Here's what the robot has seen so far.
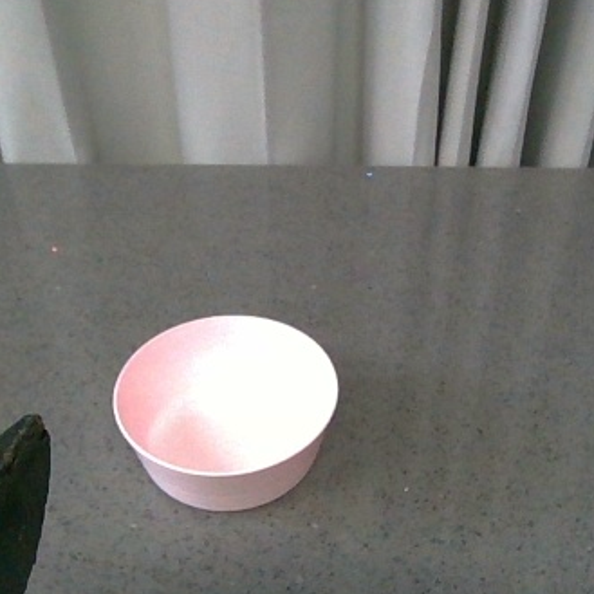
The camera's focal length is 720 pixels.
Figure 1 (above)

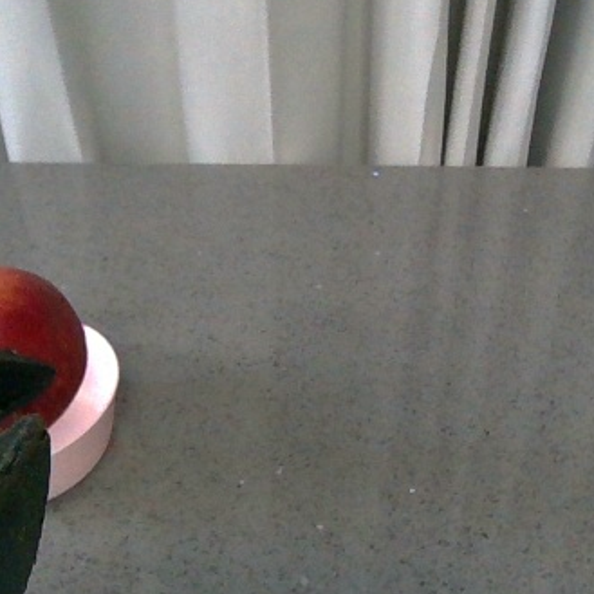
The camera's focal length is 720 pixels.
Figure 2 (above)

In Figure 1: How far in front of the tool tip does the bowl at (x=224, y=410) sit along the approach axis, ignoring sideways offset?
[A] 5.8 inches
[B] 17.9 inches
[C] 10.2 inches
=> [C] 10.2 inches
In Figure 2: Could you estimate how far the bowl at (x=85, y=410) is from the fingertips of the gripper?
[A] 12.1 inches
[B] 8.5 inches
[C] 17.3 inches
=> [A] 12.1 inches
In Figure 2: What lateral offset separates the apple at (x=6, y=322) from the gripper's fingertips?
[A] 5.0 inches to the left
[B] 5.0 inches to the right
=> [A] 5.0 inches to the left
